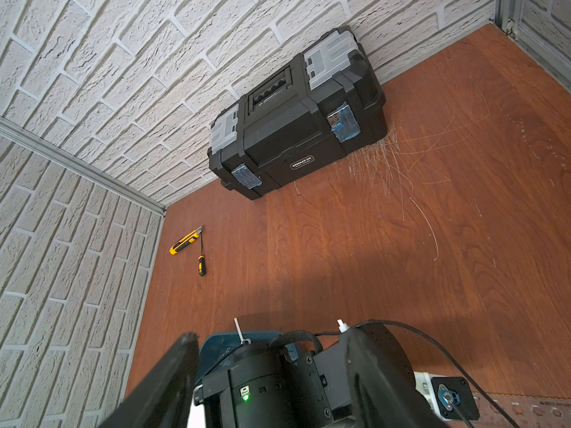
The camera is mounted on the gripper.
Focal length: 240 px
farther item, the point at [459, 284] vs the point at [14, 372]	the point at [14, 372]
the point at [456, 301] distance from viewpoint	15 inches
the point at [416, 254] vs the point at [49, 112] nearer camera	the point at [416, 254]
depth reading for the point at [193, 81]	24 inches
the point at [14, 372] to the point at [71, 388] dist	5 inches
